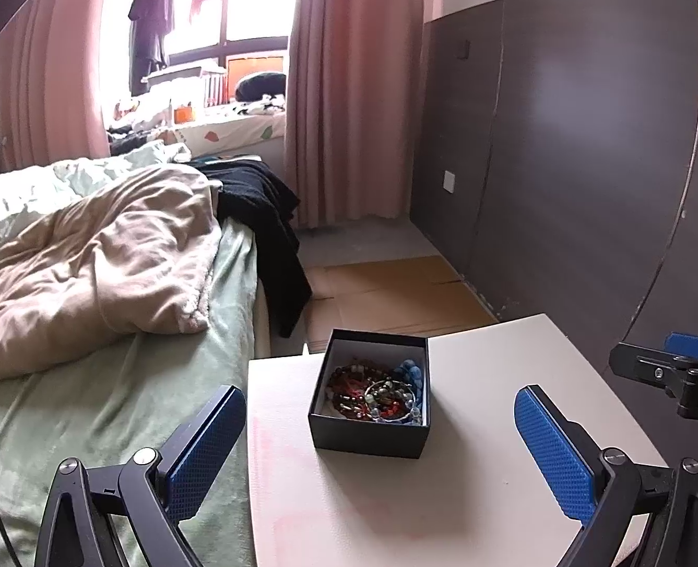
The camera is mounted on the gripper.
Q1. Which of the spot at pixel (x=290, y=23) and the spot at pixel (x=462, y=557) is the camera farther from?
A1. The farther one is the spot at pixel (x=290, y=23).

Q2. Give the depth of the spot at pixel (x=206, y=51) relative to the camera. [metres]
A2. Around 1.83 m.

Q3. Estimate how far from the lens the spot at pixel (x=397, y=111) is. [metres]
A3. Roughly 1.44 m.

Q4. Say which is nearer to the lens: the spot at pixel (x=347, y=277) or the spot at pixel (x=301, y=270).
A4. It's the spot at pixel (x=301, y=270).

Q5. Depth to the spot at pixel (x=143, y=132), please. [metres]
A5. Approximately 1.38 m.

